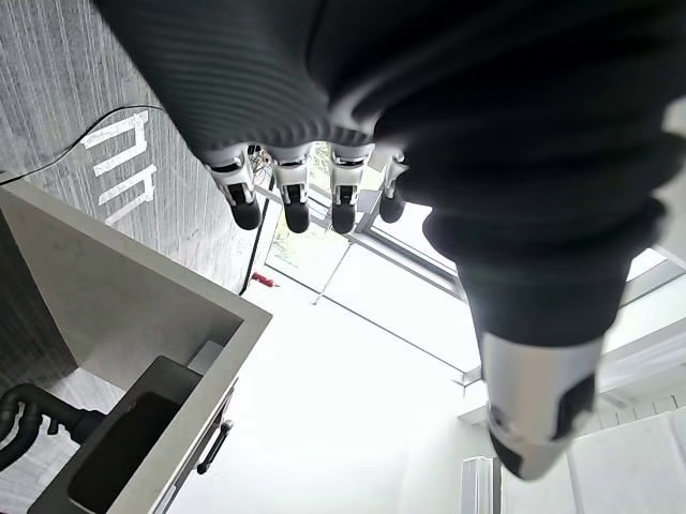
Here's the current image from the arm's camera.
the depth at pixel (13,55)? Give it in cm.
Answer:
58.7 cm
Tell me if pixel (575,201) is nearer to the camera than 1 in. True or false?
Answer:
false
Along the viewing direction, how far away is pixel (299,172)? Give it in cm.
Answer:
15.2 cm
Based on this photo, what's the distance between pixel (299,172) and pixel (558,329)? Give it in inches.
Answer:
4.8 in
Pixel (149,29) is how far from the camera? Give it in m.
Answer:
0.066 m
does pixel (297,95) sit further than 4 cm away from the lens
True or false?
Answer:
true
